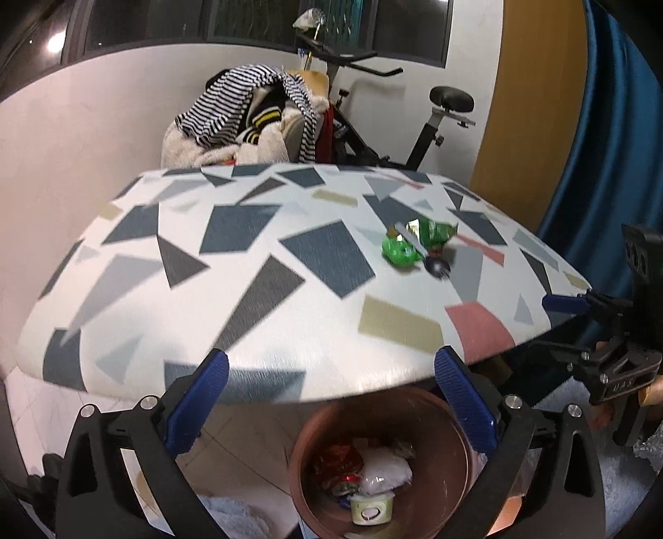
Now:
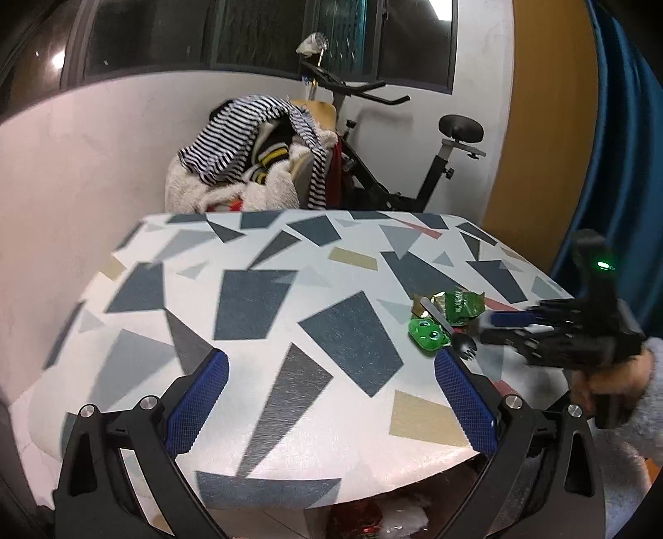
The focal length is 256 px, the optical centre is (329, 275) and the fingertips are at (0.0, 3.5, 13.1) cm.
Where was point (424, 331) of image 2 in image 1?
[396, 247]
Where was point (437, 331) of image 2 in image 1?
[409, 248]
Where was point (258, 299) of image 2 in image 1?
[243, 225]
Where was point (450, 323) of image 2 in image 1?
[424, 247]
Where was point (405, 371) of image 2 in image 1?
[376, 280]
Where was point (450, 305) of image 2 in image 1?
[424, 233]
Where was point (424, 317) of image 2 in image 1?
[397, 239]
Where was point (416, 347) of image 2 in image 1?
[388, 263]
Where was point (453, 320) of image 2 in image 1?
[427, 244]
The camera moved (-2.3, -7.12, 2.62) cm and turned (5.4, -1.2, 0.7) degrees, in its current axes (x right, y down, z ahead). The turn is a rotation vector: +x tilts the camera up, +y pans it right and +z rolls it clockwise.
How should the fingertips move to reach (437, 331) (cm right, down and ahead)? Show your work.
In image 1: (409, 248)
Lens distortion: too large to triangulate
Depth by eye ≈ 27.8 cm
Right of the camera ≈ 12.8 cm
Down from the camera ≈ 6.5 cm
Offset = (right, down, depth) - fingertips = (12.8, 6.5, 27.8) - (0.0, 3.5, 13.1) = (12.8, 3.0, 14.7) cm
If I closed now, would that point be between the fingertips? no
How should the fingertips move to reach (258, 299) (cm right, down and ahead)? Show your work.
In image 1: (243, 225)
Lens distortion: too large to triangulate
Depth by eye ≈ 33.6 cm
Right of the camera ≈ -9.5 cm
Down from the camera ≈ 3.3 cm
Offset = (right, down, depth) - fingertips = (-9.5, 3.3, 33.6) - (0.0, 3.5, 13.1) = (-9.5, -0.2, 20.5) cm
If I closed now, would that point be between the fingertips? no
